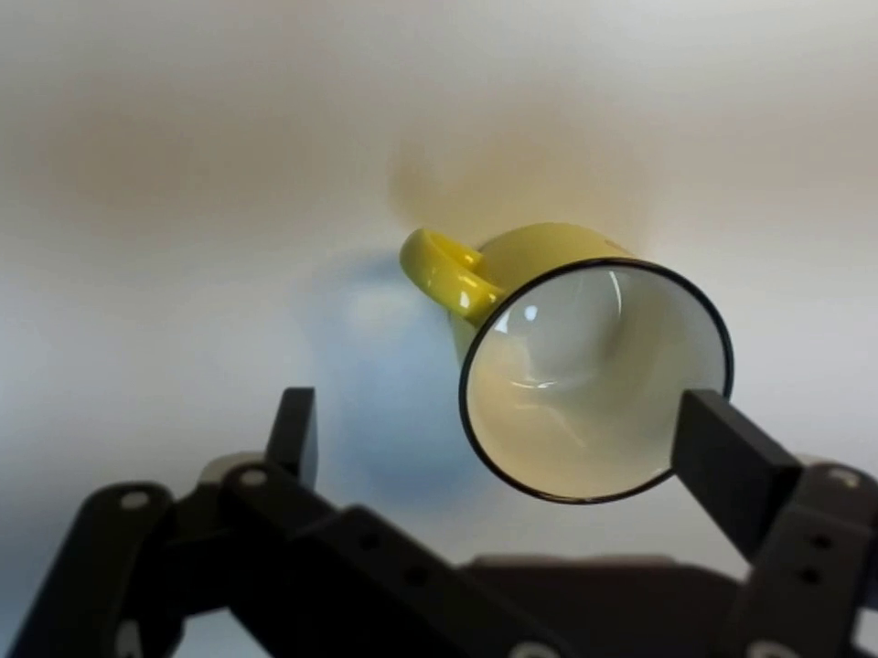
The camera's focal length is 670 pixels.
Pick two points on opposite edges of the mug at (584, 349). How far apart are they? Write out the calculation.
Real size ≈ 10.6 cm
Endpoints: (536, 224), (639, 492)
Size in pixels = √((639 - 536)² + (492 - 224)²) = 287 px
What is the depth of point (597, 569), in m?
0.096
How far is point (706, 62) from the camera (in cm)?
25.6
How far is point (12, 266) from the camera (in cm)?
29.0
